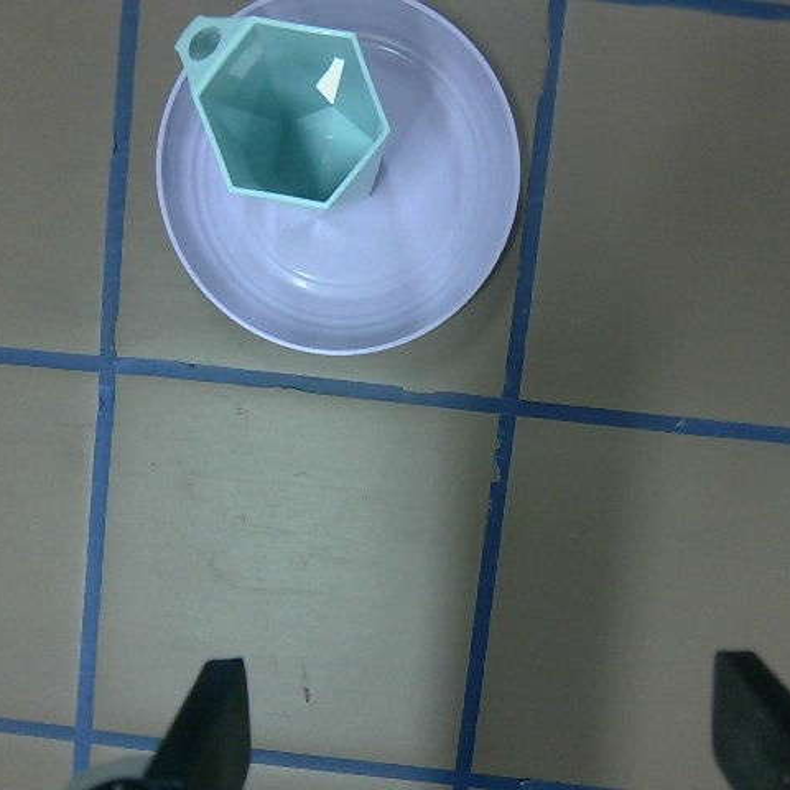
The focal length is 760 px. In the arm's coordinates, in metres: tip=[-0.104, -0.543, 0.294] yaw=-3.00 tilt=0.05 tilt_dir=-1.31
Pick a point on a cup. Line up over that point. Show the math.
Cup: pixel (293, 116)
Spot straight below the gripper: (443, 461)
Error right in the picture ≈ -0.083 m
Error up in the picture ≈ 0.201 m
Picture right, in the arm's axes = (cos(yaw), sin(yaw)) = (cos(-3.00), sin(-3.00)) = (-0.990, -0.141)
Picture up, in the arm's axes = (-sin(yaw), cos(yaw)) = (0.141, -0.990)
Move = error right * picture right + error up * picture up = -0.083 * (-0.990, -0.141) + 0.201 * (0.141, -0.990) = (0.111, -0.187) m
Goal = tip + move = (-0.104, -0.543) + (0.111, -0.187) = (0.007, -0.730) m
Distance to move = sqrt(0.111^2 + (-0.187)^2) = 0.217 m
Lined up before moving (within 0.02 m)? 0.217 >= 0.02, so no
